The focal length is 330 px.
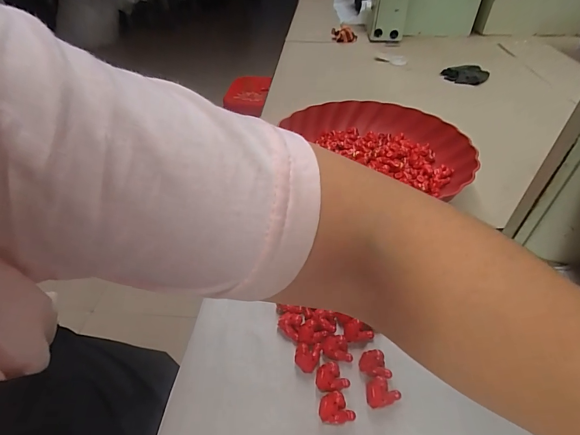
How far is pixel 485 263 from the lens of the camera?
0.129 metres

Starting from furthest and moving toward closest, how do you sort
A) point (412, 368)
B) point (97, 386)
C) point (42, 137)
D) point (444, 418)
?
point (97, 386), point (412, 368), point (444, 418), point (42, 137)

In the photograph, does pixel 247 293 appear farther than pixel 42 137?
Yes

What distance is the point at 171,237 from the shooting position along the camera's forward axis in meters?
0.117

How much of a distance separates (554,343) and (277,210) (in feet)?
0.384

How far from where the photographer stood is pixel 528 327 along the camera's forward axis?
0.125 meters

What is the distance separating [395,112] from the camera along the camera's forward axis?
486mm

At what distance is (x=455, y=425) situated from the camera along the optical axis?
0.721 ft

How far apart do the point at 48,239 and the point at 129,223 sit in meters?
0.028

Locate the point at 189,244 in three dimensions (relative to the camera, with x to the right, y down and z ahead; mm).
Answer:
(-37, 10, 119)

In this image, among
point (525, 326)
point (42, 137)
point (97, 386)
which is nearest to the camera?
point (42, 137)

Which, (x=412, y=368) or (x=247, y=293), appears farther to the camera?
(x=412, y=368)

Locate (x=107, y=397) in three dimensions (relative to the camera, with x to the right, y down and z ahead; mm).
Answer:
(-155, 154, 277)

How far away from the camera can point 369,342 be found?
10.45 inches

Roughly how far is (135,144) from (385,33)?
0.956 meters

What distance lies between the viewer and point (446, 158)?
0.422 meters

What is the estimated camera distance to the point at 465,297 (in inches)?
5.14

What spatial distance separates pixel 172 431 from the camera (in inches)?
8.39

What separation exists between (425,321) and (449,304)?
0.014 metres

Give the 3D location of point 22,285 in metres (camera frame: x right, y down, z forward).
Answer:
(-0.109, 0.028, 0.132)

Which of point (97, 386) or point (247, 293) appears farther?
point (97, 386)

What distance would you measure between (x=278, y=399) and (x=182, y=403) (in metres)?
0.067
